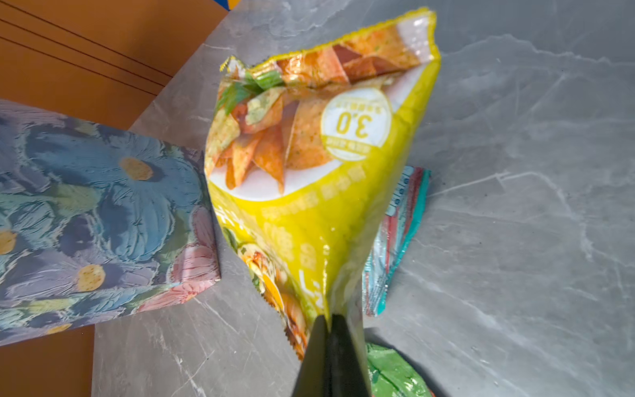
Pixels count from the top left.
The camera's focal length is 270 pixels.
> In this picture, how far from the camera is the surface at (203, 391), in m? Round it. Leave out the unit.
0.40
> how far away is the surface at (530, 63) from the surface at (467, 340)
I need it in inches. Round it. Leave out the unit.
8
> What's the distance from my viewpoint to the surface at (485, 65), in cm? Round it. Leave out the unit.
21
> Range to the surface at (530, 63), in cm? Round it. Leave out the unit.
19
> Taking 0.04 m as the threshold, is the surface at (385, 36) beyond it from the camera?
yes
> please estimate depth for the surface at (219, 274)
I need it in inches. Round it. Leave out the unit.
16
